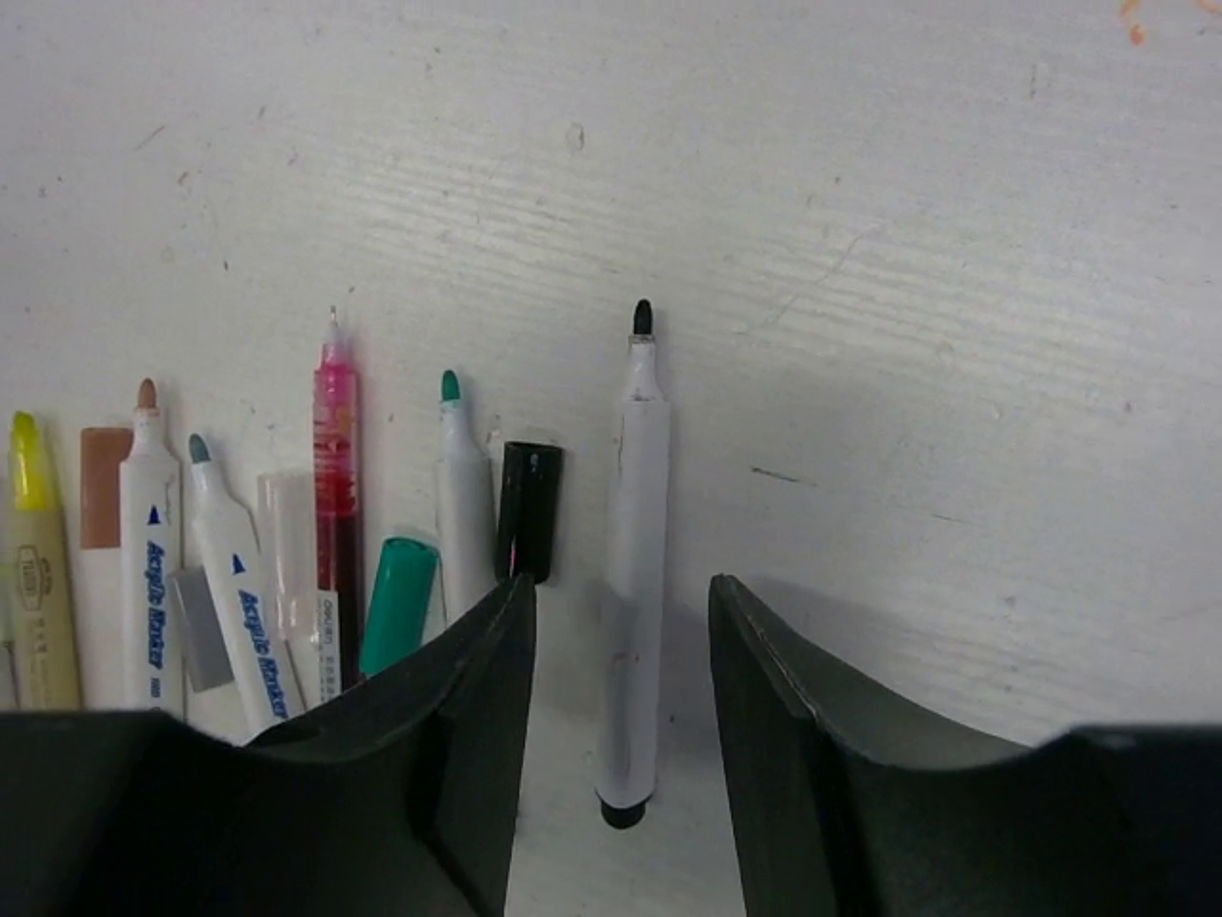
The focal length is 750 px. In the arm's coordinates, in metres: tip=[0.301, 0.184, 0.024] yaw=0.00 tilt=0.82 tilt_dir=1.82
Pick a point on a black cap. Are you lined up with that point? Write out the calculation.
Black cap: at (526, 509)
Where the gripper would land, going straight down: (637, 546)
Offset right in the picture: about -0.024 m
Offset up in the picture: about 0.008 m
Picture right, in the arm's axes = (cos(yaw), sin(yaw)) = (cos(0.00), sin(0.00)) = (1.000, 0.000)
Picture up, in the arm's axes = (-sin(yaw), cos(yaw)) = (0.000, 1.000)
Move = offset right * picture right + offset up * picture up = -0.024 * (1.000, 0.000) + 0.008 * (0.000, 1.000) = (-0.024, 0.008) m
Goal = tip + move = (0.301, 0.184) + (-0.024, 0.008) = (0.277, 0.192) m
Distance to move = sqrt((-0.024)^2 + 0.008^2) = 0.025 m
Lined up (within 0.02 m)? 0.025 >= 0.02, so no
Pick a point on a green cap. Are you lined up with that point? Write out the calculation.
Green cap: at (398, 602)
Where the gripper would land, going straight down: (637, 546)
Offset right in the picture: about -0.055 m
Offset up in the picture: about -0.014 m
Picture right, in the arm's axes = (cos(yaw), sin(yaw)) = (cos(0.00), sin(0.00)) = (1.000, 0.000)
Picture up, in the arm's axes = (-sin(yaw), cos(yaw)) = (0.000, 1.000)
Move = offset right * picture right + offset up * picture up = -0.055 * (1.000, 0.000) + (-0.014) * (0.000, 1.000) = (-0.055, -0.014) m
Goal = tip + move = (0.301, 0.184) + (-0.055, -0.014) = (0.246, 0.170) m
Distance to move = sqrt((-0.055)^2 + (-0.014)^2) = 0.057 m
Lined up (within 0.02 m)? 0.057 >= 0.02, so no
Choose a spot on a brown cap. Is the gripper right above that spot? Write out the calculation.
Brown cap: at (105, 488)
Where the gripper would land, going straight down: (637, 546)
Offset right in the picture: about -0.137 m
Offset up in the picture: about 0.009 m
Picture right, in the arm's axes = (cos(yaw), sin(yaw)) = (cos(0.00), sin(0.00)) = (1.000, 0.000)
Picture up, in the arm's axes = (-sin(yaw), cos(yaw)) = (0.000, 1.000)
Move = offset right * picture right + offset up * picture up = -0.137 * (1.000, 0.000) + 0.009 * (0.000, 1.000) = (-0.137, 0.009) m
Goal = tip + move = (0.301, 0.184) + (-0.137, 0.009) = (0.164, 0.193) m
Distance to move = sqrt((-0.137)^2 + 0.009^2) = 0.137 m
Lined up (within 0.02 m)? 0.137 >= 0.02, so no
